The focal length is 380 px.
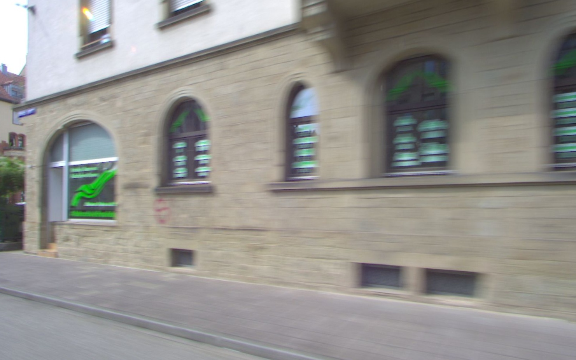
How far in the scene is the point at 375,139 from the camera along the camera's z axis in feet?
20.7

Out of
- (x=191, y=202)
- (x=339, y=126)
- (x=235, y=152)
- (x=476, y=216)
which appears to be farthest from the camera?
(x=191, y=202)

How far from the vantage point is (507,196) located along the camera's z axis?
5234 mm

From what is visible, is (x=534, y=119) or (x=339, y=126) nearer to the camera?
(x=534, y=119)

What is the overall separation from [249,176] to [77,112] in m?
6.17

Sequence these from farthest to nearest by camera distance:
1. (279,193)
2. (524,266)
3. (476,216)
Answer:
(279,193), (476,216), (524,266)

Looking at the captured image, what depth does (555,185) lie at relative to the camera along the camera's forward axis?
16.3 feet

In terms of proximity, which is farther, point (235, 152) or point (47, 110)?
point (47, 110)

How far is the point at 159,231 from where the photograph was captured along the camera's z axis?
8.51 meters

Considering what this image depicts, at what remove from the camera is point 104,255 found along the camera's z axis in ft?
31.3

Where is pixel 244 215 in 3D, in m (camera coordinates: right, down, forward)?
(-0.85, 0.66, 7.42)

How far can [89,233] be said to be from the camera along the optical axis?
988 cm

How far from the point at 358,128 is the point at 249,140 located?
220 centimetres

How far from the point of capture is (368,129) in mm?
6339

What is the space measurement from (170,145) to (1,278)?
4.44 metres

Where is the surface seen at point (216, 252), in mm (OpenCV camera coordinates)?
(-1465, 1415, 7671)

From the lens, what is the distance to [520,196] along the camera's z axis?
17.0 feet

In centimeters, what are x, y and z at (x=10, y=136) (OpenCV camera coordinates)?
(-3480, -525, 4709)

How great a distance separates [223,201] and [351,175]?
2.76 meters

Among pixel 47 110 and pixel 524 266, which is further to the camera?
pixel 47 110

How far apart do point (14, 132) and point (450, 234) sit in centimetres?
5632

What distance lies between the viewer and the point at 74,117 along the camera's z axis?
10519 mm

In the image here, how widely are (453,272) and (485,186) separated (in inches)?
50.4
